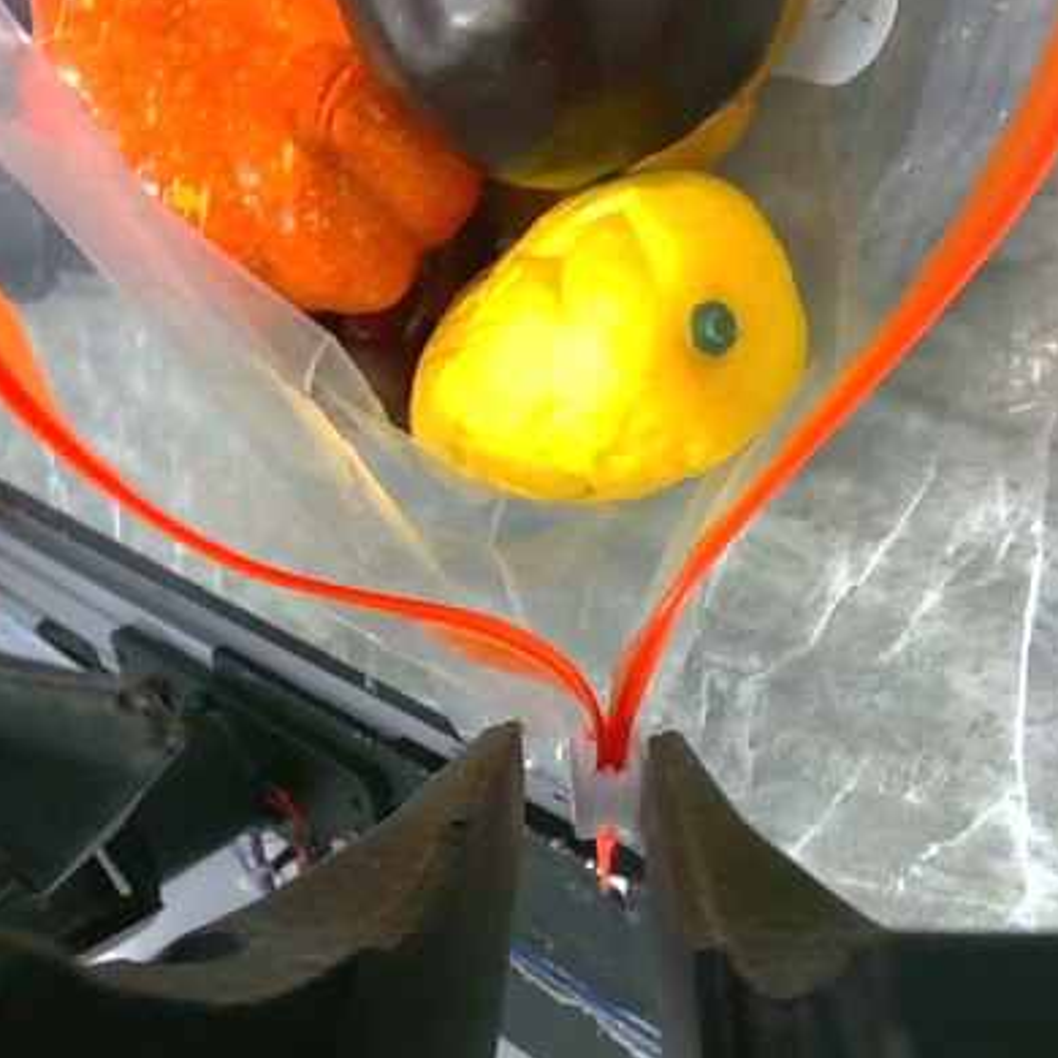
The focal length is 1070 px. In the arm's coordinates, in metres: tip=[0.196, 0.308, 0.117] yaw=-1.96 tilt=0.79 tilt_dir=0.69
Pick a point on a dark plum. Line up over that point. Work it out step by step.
Dark plum: pixel (543, 47)
Where the gripper would land: (937, 518)
Offset right in the image ~ -0.031 m
Offset up in the image ~ 0.087 m
Image right, in the arm's axes = (cos(yaw), sin(yaw)) = (cos(-1.96), sin(-1.96)) = (-0.379, -0.925)
Image up, in the arm's axes = (-sin(yaw), cos(yaw)) = (0.925, -0.379)
Move = offset right * image right + offset up * image up = -0.031 * (-0.379, -0.925) + 0.087 * (0.925, -0.379) = (0.092, -0.004) m
Target = tip + move = (0.196, 0.308) + (0.092, -0.004) = (0.288, 0.304) m
Length of the move = sqrt(0.092**2 + (-0.004)**2) = 0.092 m
Already lined up (within 0.02 m)? 0.092 >= 0.02, so no
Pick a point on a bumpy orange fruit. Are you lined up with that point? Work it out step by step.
Bumpy orange fruit: pixel (234, 101)
Where the gripper would land: (937, 518)
Offset right in the image ~ -0.091 m
Offset up in the image ~ 0.078 m
Image right, in the arm's axes = (cos(yaw), sin(yaw)) = (cos(-1.96), sin(-1.96)) = (-0.379, -0.925)
Image up, in the arm's axes = (-sin(yaw), cos(yaw)) = (0.925, -0.379)
Move = offset right * image right + offset up * image up = -0.091 * (-0.379, -0.925) + 0.078 * (0.925, -0.379) = (0.107, 0.055) m
Target = tip + move = (0.196, 0.308) + (0.107, 0.055) = (0.303, 0.363) m
Length of the move = sqrt(0.107**2 + 0.055**2) = 0.120 m
Lined up (within 0.02 m)? 0.120 >= 0.02, so no
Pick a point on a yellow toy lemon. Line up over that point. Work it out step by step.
Yellow toy lemon: pixel (609, 343)
Where the gripper would land: (937, 518)
Offset right in the image ~ -0.027 m
Offset up in the image ~ 0.046 m
Image right, in the arm's axes = (cos(yaw), sin(yaw)) = (cos(-1.96), sin(-1.96)) = (-0.379, -0.925)
Image up, in the arm's axes = (-sin(yaw), cos(yaw)) = (0.925, -0.379)
Move = offset right * image right + offset up * image up = -0.027 * (-0.379, -0.925) + 0.046 * (0.925, -0.379) = (0.053, 0.008) m
Target = tip + move = (0.196, 0.308) + (0.053, 0.008) = (0.249, 0.316) m
Length of the move = sqrt(0.053**2 + 0.008**2) = 0.054 m
Already lined up (within 0.02 m)? 0.054 >= 0.02, so no
